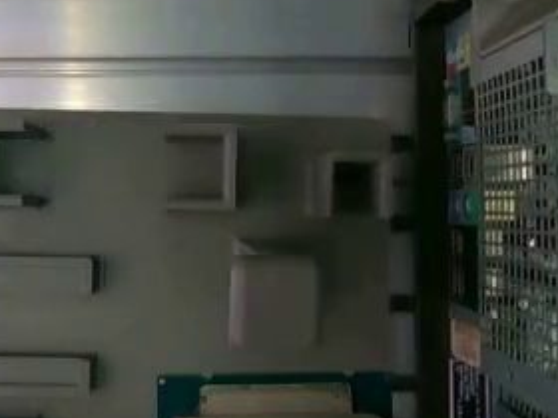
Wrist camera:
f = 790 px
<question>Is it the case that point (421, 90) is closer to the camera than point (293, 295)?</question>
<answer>nope</answer>
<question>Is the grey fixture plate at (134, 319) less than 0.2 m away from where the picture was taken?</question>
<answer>nope</answer>
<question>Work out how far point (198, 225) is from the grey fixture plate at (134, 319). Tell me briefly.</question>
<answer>roughly 0.054 m</answer>
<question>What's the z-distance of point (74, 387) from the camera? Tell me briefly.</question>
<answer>Close to 0.367 m.</answer>
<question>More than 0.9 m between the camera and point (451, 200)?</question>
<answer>nope</answer>
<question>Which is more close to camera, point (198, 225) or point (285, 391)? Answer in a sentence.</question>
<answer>Point (285, 391) is closer to the camera.</answer>
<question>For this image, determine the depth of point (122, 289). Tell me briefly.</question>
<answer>Roughly 0.378 m.</answer>
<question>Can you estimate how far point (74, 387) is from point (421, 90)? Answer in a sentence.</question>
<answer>It comes to 0.216 m.</answer>
